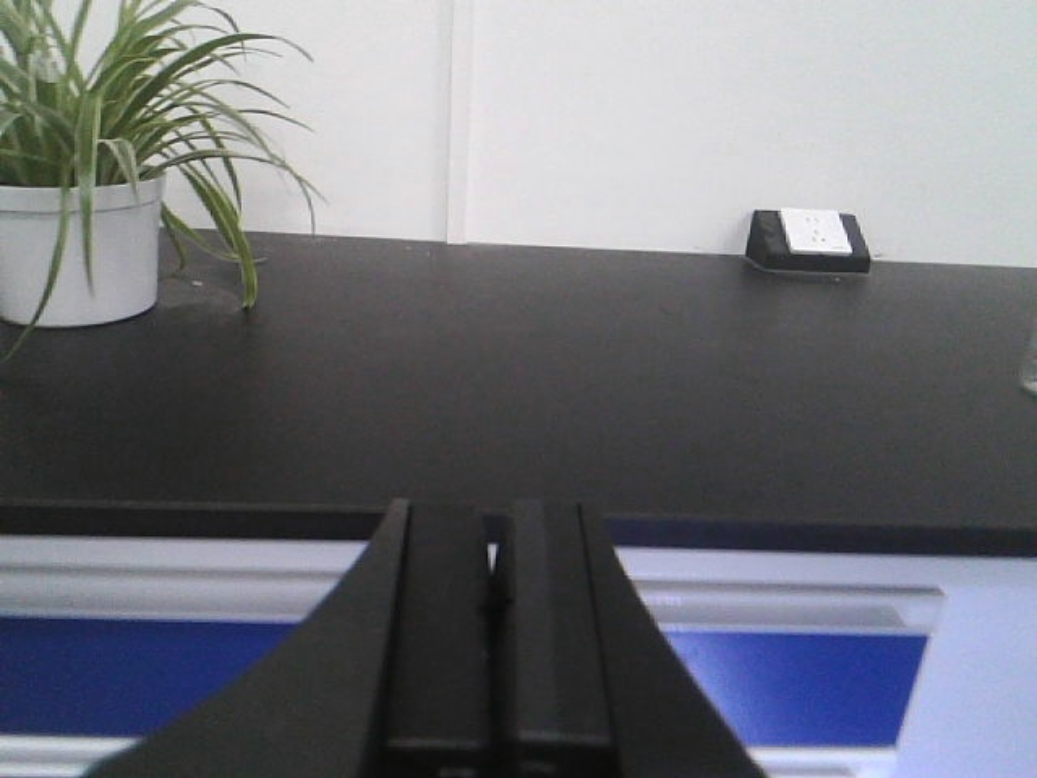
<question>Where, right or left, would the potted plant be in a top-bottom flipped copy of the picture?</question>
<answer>left</answer>
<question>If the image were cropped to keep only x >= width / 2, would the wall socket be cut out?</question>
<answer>no</answer>
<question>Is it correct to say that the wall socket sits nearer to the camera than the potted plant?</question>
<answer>no</answer>
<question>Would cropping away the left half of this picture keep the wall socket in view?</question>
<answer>yes</answer>
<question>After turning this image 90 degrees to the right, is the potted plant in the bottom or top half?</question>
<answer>top</answer>
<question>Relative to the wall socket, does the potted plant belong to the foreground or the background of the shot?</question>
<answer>the foreground</answer>
